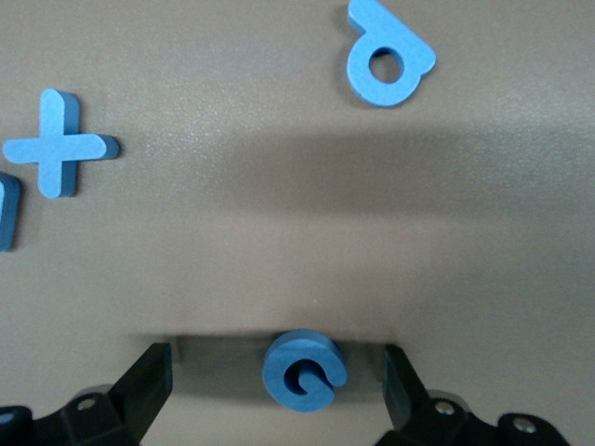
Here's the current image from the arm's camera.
<question>Looking at this photo, what's the depth of pixel (x=505, y=206)?
a) 42 mm b) 74 mm c) 131 mm</question>
<answer>c) 131 mm</answer>
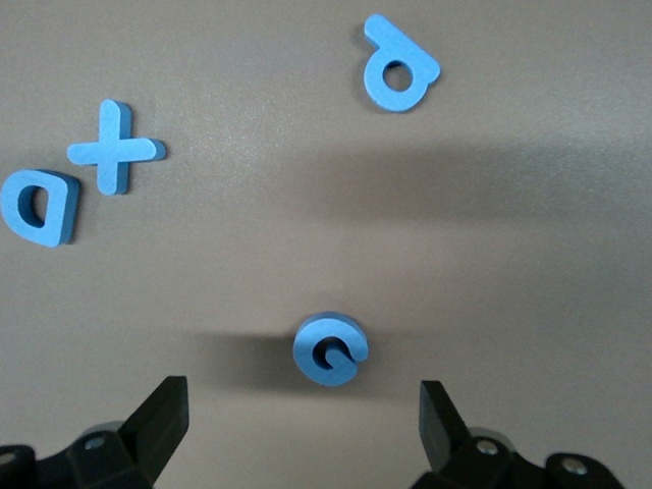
<question>Looking at this photo, what's the depth of pixel (x=154, y=221)?
a) 172 mm b) 99 mm</question>
<answer>a) 172 mm</answer>
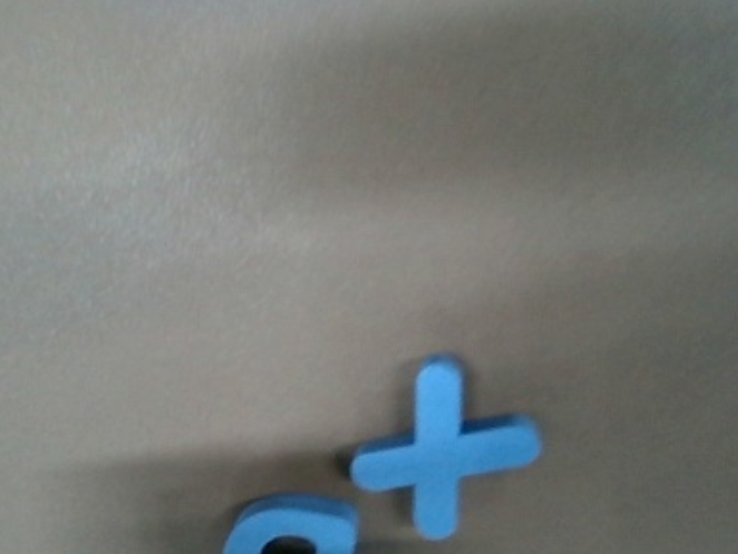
<question>Looking at this photo, what's the depth of pixel (x=102, y=275)?
a) 76 mm b) 158 mm</question>
<answer>b) 158 mm</answer>
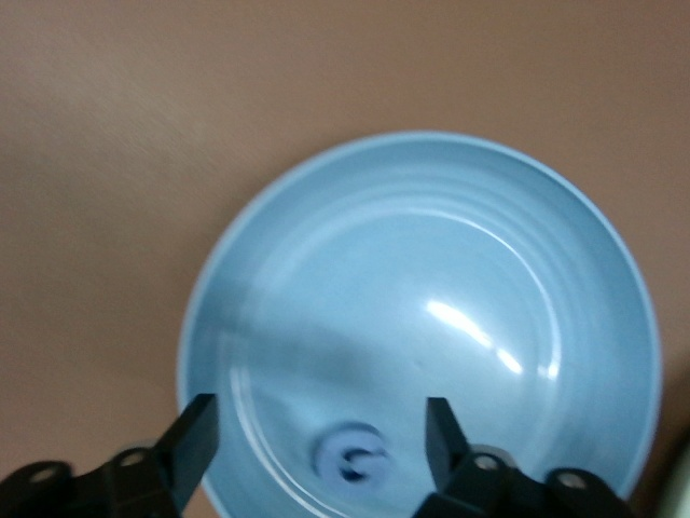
<question>Looking at this photo, what's the depth of pixel (x=83, y=136)?
a) 321 mm b) 181 mm</question>
<answer>b) 181 mm</answer>
